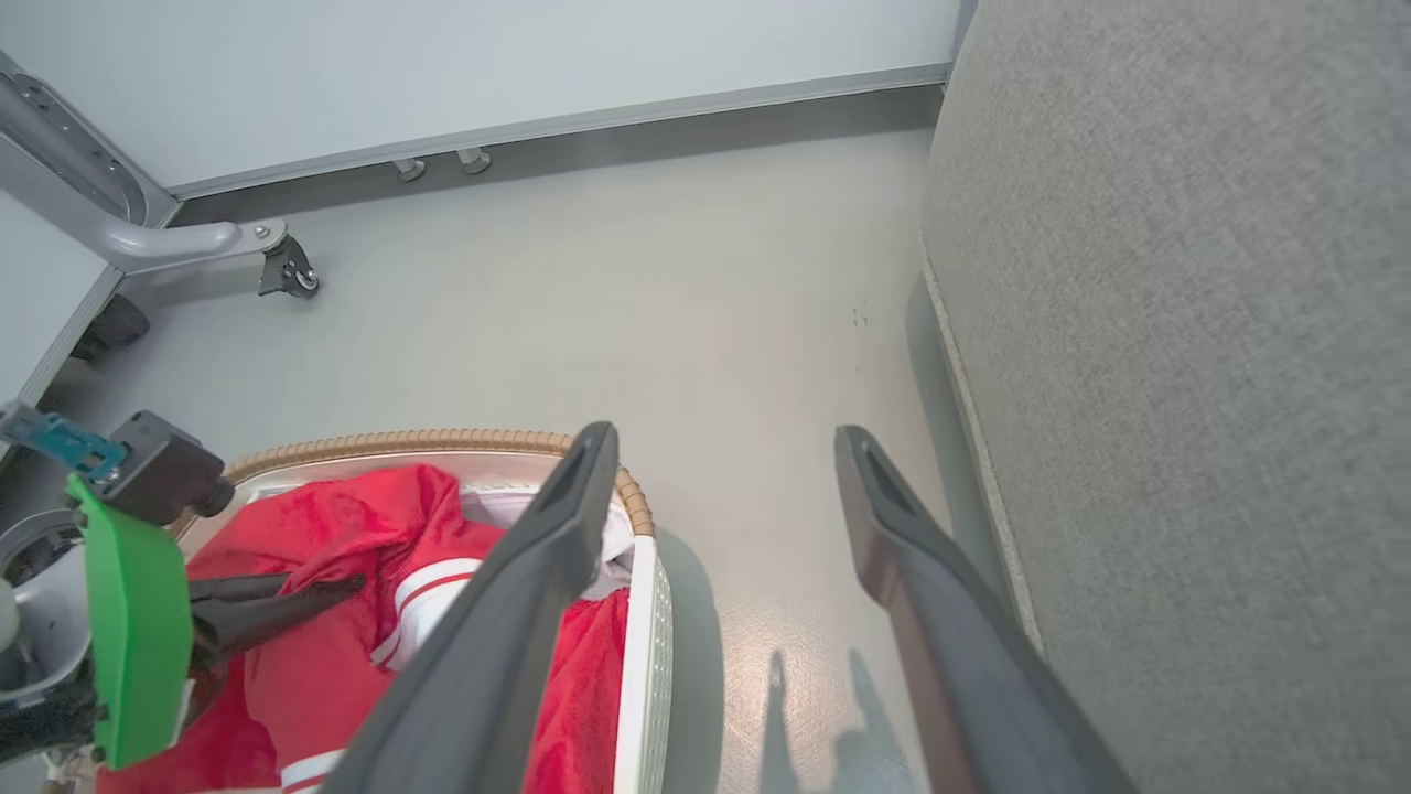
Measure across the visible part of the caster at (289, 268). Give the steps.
Actual span ≈ 6.1 cm
Edge pixels: (289, 294), (291, 238)
Span in the image = √((291 − 289)² + (294 − 238)²) = 56 px
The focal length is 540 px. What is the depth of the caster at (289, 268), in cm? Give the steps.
Distance from the camera = focal length × actual span ÷ span in the image = 540 × 6.1 ÷ 56 = 58.8 cm
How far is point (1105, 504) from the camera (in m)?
0.17
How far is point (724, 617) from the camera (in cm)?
36.6
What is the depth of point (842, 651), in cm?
34.5
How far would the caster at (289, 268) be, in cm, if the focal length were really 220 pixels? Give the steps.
Distance from the camera = focal length × actual span ÷ span in the image = 220 × 6.1 ÷ 56 = 24.0 cm
